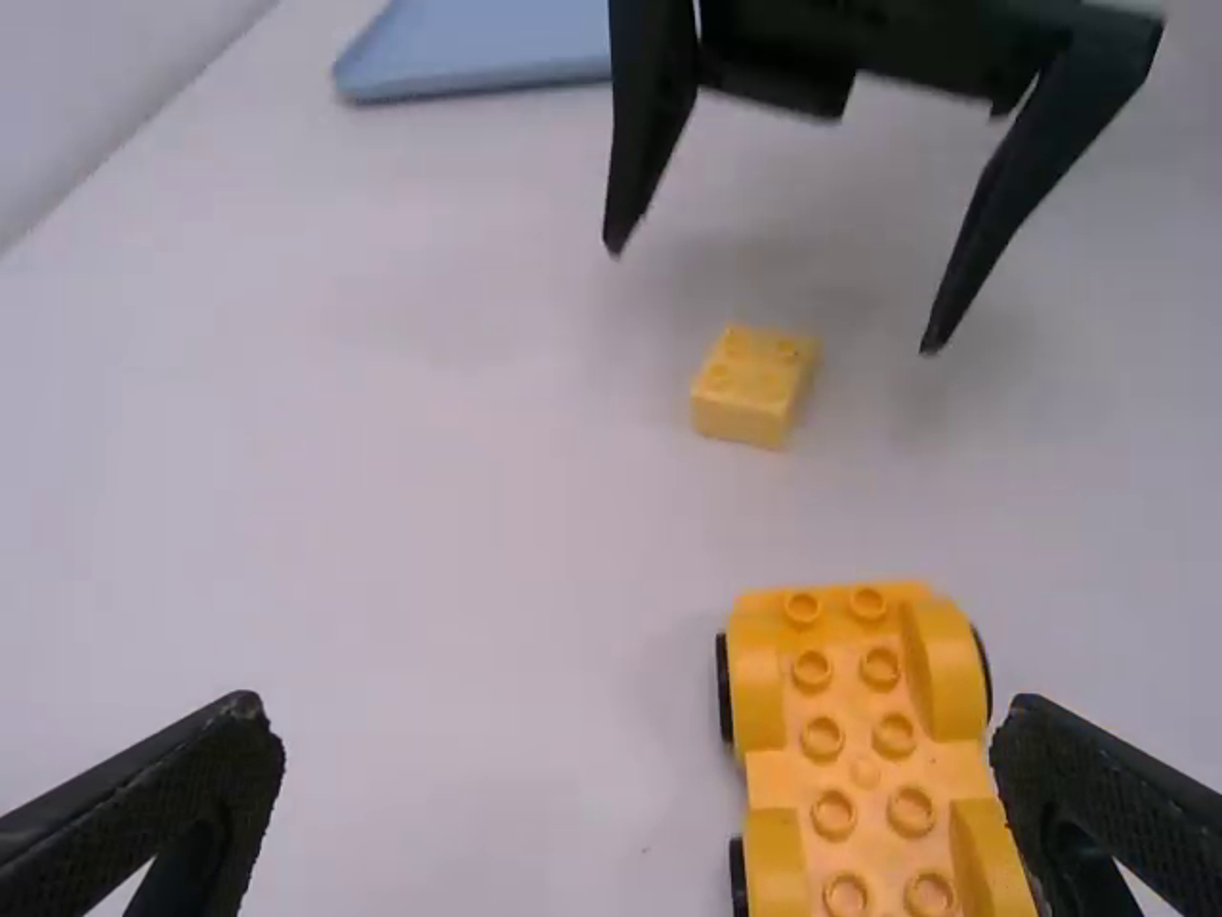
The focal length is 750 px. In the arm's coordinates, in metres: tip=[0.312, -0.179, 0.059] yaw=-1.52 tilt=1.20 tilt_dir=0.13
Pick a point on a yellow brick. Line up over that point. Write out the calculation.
Yellow brick: at (753, 383)
Going straight down, the gripper lands at: (721, 906)
Gap right in the image ≈ 0.026 m
Gap up in the image ≈ 0.143 m
Image right, in the arm's axes = (cos(yaw), sin(yaw)) = (cos(-1.52), sin(-1.52)) = (0.051, -0.999)
Image up, in the arm's axes = (-sin(yaw), cos(yaw)) = (0.999, 0.051)
Move = gap right * image right + gap up * image up = 0.026 * (0.051, -0.999) + 0.143 * (0.999, 0.051) = (0.144, -0.019) m
Goal = tip + move = (0.312, -0.179) + (0.144, -0.019) = (0.456, -0.198) m
Length of the move = sqrt(0.144^2 + (-0.019)^2) = 0.145 m
Already lined up (within 0.02 m)? 0.145 >= 0.02, so no
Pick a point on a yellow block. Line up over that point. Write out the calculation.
Yellow block: at (875, 816)
Going straight down, the gripper lands at: (721, 906)
Gap right in the image ≈ 0.036 m
Gap up in the image ≈ 0.011 m
Image right, in the arm's axes = (cos(yaw), sin(yaw)) = (cos(-1.52), sin(-1.52)) = (0.051, -0.999)
Image up, in the arm's axes = (-sin(yaw), cos(yaw)) = (0.999, 0.051)
Move = gap right * image right + gap up * image up = 0.036 * (0.051, -0.999) + 0.011 * (0.999, 0.051) = (0.013, -0.035) m
Goal = tip + move = (0.312, -0.179) + (0.013, -0.035) = (0.325, -0.214) m
Length of the move = sqrt(0.013^2 + (-0.035)^2) = 0.037 m
Already lined up (within 0.02 m)? 0.037 >= 0.02, so no
